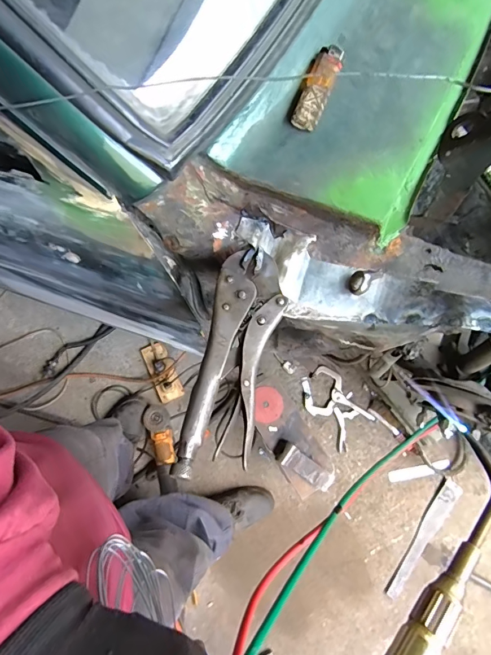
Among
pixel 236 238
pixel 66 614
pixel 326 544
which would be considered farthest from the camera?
pixel 326 544

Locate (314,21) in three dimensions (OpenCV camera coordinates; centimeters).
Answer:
(6.1, -27.2, 35.5)

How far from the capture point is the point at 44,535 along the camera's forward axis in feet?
0.792

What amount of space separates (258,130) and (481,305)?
29.9 centimetres

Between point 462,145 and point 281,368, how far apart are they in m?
1.136

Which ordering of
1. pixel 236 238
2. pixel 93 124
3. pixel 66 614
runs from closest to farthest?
pixel 66 614 < pixel 93 124 < pixel 236 238

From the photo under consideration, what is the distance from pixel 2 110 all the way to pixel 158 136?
112 mm

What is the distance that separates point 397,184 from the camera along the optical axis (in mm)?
353

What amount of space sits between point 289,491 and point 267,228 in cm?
113.8

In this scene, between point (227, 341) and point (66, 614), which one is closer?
point (66, 614)

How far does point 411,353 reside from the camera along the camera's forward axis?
572 millimetres

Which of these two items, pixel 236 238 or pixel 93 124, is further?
pixel 236 238

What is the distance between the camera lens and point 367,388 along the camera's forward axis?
1.381m

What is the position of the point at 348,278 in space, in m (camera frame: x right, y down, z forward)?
(0.127, -0.061, 0.491)

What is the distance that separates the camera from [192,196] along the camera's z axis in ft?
1.197

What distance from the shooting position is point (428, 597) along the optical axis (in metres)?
0.262

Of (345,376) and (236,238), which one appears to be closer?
(236,238)

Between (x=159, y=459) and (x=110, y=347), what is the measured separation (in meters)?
0.417

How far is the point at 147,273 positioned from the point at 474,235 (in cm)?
37.6

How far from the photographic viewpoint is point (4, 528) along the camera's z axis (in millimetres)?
211

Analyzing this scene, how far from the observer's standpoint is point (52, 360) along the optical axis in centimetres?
134.0

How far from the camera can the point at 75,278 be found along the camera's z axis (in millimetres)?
452

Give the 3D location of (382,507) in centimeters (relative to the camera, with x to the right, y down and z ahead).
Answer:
(45.4, 59.6, 131.9)
